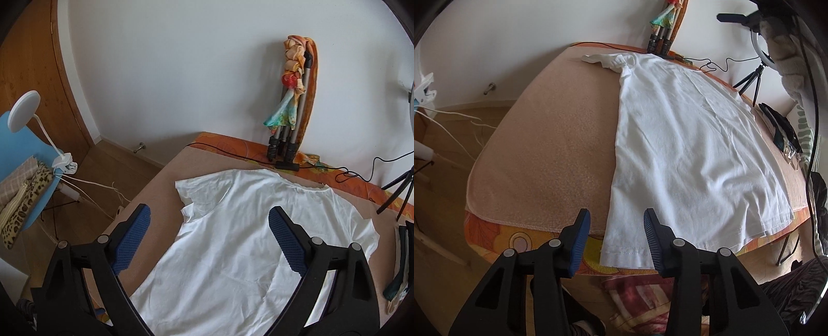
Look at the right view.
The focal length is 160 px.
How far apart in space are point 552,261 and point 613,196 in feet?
0.29

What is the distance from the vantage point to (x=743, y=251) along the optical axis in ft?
0.46

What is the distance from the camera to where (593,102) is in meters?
0.22

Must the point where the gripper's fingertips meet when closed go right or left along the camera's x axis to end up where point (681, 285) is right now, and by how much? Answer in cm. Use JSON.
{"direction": "right", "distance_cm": 2.5}

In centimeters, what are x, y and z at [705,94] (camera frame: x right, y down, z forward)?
(22.1, -19.6, 32.5)

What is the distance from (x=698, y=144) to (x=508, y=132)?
0.26 meters

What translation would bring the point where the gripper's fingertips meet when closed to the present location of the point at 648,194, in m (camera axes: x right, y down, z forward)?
(0.029, -0.013, 0.017)

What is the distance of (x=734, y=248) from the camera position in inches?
5.21

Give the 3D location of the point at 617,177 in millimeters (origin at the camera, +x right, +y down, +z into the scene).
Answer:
(0, 6, 155)

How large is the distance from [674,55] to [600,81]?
411 mm

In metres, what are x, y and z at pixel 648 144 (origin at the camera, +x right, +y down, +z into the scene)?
(0.036, -0.032, 0.183)

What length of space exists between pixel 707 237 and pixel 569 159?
17.2cm

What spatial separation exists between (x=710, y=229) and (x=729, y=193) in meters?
0.07

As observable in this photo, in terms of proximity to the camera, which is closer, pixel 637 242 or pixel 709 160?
pixel 637 242

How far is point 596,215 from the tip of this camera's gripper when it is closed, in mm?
23

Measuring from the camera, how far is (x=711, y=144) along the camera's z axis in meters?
0.21

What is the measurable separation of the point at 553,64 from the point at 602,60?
0.12 meters

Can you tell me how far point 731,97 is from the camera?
37.0 cm

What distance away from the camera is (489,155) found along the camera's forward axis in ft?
0.49

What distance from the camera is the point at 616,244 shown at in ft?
0.41

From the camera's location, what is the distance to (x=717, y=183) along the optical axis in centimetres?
17.7

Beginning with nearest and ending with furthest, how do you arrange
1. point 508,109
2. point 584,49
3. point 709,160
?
point 709,160
point 584,49
point 508,109

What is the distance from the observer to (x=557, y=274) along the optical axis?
6.0 cm

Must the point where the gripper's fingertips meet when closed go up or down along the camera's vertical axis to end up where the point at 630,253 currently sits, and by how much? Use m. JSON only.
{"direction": "down", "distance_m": 0.035}

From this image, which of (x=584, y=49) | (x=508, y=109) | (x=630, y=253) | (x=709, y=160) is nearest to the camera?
(x=630, y=253)

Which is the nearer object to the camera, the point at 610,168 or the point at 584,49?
the point at 610,168

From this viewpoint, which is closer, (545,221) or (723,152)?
(545,221)
